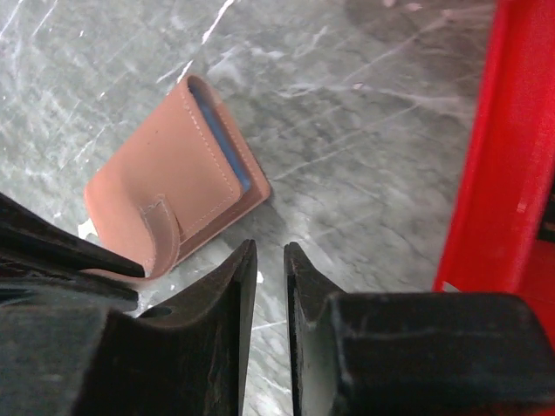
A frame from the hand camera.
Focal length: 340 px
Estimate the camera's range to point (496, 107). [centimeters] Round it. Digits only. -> 10
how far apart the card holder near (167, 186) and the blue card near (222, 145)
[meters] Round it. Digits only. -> 0.04
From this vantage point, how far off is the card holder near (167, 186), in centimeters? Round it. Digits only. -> 18
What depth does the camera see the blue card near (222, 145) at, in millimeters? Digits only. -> 168
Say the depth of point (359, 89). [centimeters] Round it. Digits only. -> 15
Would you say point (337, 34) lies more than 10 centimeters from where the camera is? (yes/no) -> yes
